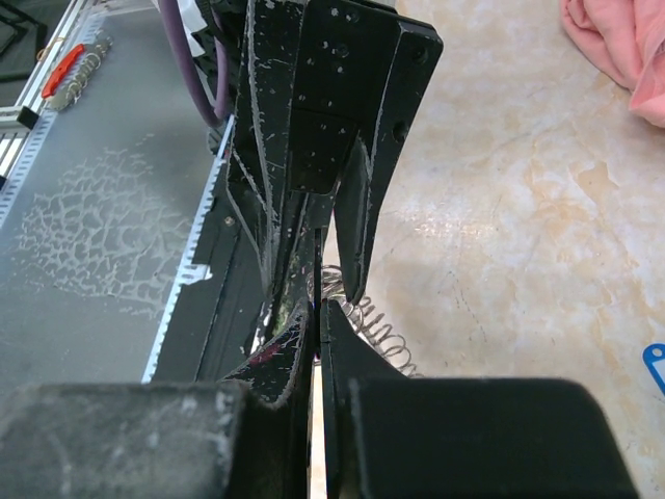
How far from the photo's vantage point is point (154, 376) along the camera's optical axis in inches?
16.47

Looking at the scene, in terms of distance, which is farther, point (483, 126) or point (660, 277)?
point (483, 126)

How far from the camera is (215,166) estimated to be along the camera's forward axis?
50.1cm

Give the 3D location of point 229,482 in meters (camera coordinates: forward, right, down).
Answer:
(0.029, -0.007, 0.017)

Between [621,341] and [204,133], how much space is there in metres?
0.499

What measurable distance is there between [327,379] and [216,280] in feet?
1.241

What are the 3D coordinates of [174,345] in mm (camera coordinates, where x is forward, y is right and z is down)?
(424, -166, 97)

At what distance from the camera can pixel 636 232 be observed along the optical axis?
332 mm

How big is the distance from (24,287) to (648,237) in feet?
2.264

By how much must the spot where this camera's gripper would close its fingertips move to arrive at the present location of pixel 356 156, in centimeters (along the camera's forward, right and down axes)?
(5.2, 1.6, -6.8)

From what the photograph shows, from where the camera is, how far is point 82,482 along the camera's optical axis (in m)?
0.029

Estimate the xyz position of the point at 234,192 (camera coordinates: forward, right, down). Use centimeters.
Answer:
(21.3, -5.1, -3.1)

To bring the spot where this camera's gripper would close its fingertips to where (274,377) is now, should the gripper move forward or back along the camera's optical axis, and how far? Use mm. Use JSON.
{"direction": "back", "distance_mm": 70}

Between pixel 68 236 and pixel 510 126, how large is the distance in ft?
1.818

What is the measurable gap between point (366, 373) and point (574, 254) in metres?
0.327

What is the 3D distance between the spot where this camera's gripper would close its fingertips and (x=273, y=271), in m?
0.034

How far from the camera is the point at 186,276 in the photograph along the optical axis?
452 millimetres

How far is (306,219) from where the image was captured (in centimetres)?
45.5

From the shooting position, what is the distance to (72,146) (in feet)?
1.983

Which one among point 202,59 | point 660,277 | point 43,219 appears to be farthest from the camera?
point 43,219

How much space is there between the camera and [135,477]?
29 millimetres

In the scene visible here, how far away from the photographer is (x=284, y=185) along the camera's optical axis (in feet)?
0.564

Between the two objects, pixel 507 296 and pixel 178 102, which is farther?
pixel 178 102

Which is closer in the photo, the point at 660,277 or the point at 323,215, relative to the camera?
the point at 660,277

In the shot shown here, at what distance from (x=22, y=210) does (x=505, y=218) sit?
64.6 cm

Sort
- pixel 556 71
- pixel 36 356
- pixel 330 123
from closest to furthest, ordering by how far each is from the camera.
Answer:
1. pixel 330 123
2. pixel 556 71
3. pixel 36 356

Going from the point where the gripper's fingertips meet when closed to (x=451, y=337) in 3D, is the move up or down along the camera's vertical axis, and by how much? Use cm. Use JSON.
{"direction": "down", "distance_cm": 5.2}
